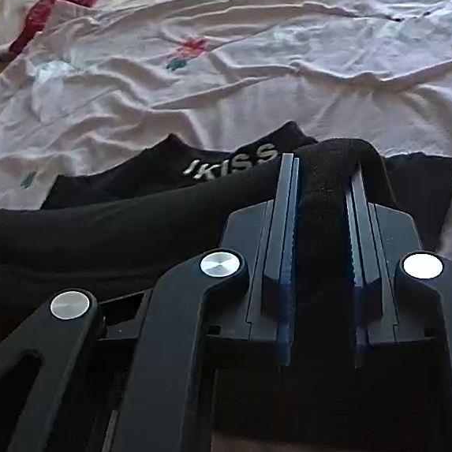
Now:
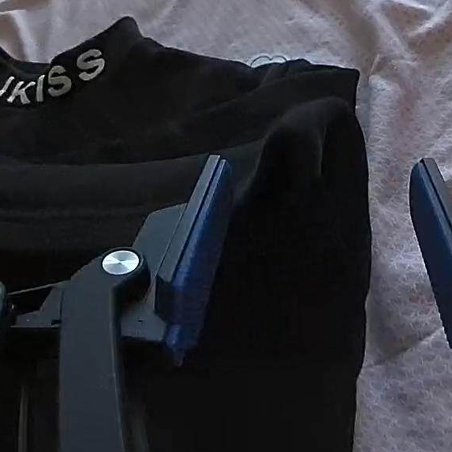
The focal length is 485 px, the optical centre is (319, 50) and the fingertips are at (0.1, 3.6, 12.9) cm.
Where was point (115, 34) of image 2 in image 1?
[283, 133]
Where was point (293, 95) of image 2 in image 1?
[415, 172]
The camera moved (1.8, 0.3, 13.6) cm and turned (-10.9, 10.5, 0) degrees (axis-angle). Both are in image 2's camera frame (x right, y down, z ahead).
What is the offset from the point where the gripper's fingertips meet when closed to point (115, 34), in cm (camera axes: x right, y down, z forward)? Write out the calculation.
Match in image 1: (283, 133)
Lens distortion: too large to triangulate
Depth: about 28.1 cm
Right of the camera: about -12.6 cm
Down from the camera: about -1.0 cm
Offset = (right, down, depth) - fingertips = (-12.6, -1.0, 28.1) - (0.1, 3.6, 12.9) = (-12.7, -4.6, 15.2) cm
Would closing now pinch that exact spot? no
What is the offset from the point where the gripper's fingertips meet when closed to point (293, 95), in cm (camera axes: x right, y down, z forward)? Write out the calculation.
Match in image 1: (415, 172)
Lens distortion: too large to triangulate
Depth: about 21.6 cm
Right of the camera = (x - centre x) * depth / focal length = (293 - 319) * 21.6 / 485 = -1.2 cm
Down from the camera = (y - centre y) * depth / focal length = (95 - 50) * 21.6 / 485 = 2.0 cm
Offset = (right, down, depth) - fingertips = (-1.2, 2.0, 21.6) - (0.1, 3.6, 12.9) = (-1.3, -1.6, 8.7) cm
Would closing now pinch that exact spot? no
